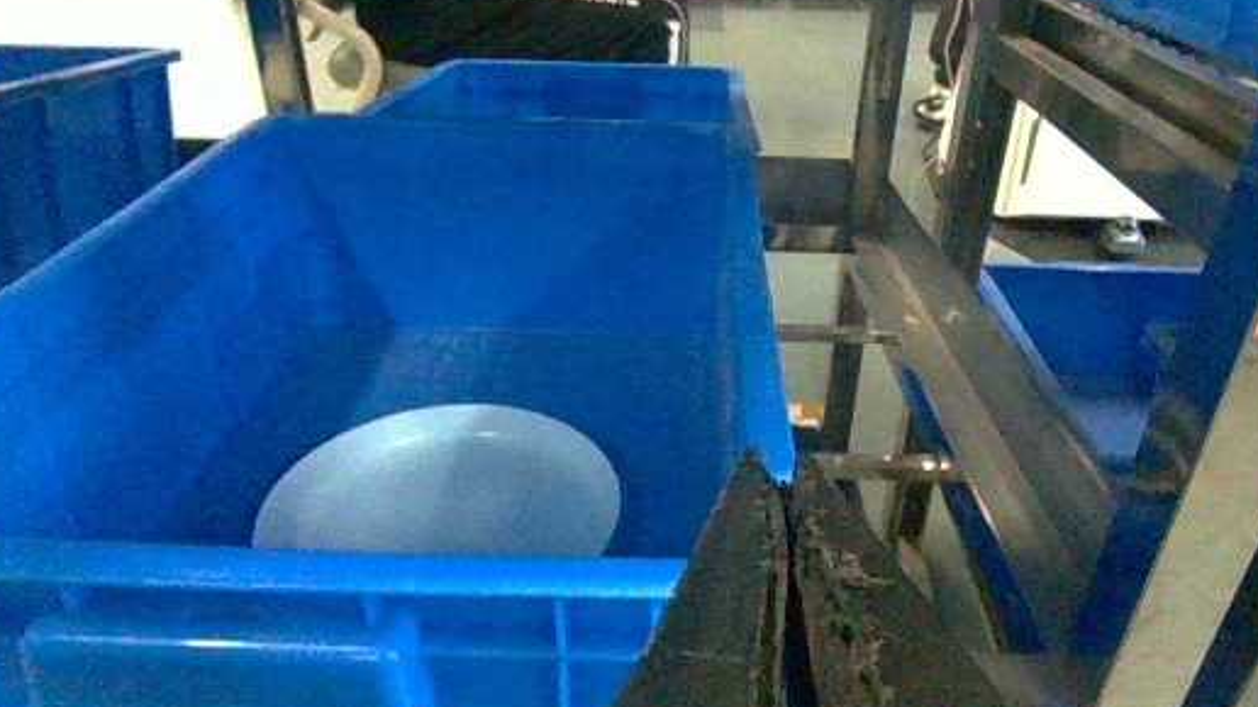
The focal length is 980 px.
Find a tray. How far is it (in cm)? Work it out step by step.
Position in the image: (437, 481)
Edges: (285, 476), (618, 483)
Apparent size = √((618 − 285)² + (483 − 476)²) = 333 px
Real size ≈ 18.1 cm
Distance = focal length × real size ÷ apparent size = 980 × 18.1 ÷ 333 = 53.3 cm
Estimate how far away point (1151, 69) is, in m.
0.772
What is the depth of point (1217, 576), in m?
0.389
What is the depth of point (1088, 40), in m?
0.890
